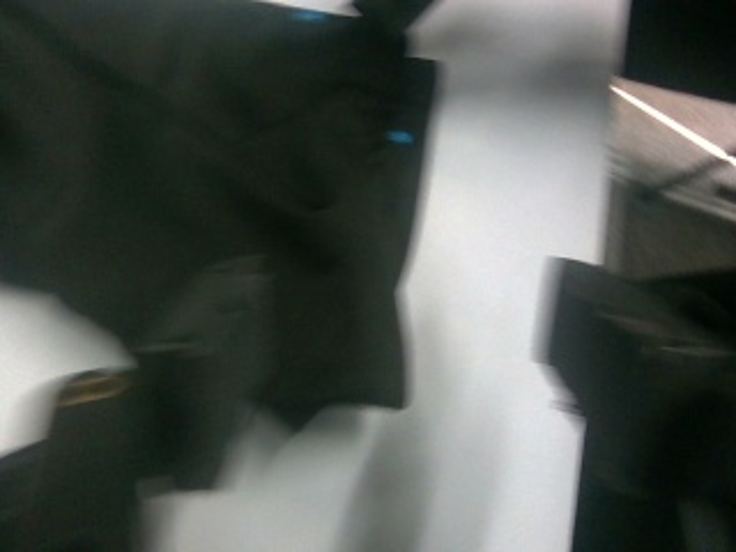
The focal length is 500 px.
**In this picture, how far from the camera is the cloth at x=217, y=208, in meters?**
0.18

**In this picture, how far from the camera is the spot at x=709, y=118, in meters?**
1.15

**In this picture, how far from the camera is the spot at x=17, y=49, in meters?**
0.23

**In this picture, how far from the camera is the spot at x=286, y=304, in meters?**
0.16

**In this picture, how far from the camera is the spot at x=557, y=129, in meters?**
0.24

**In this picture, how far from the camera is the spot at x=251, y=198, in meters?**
0.18

